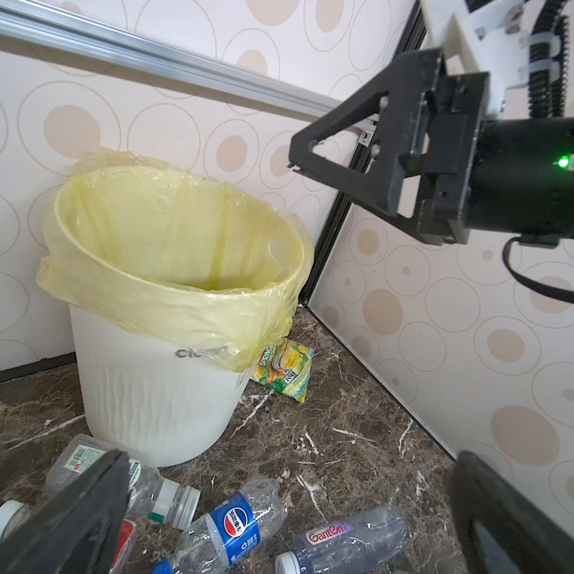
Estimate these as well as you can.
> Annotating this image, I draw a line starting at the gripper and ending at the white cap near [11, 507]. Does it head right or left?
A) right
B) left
B)
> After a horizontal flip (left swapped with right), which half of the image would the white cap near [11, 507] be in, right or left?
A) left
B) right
B)
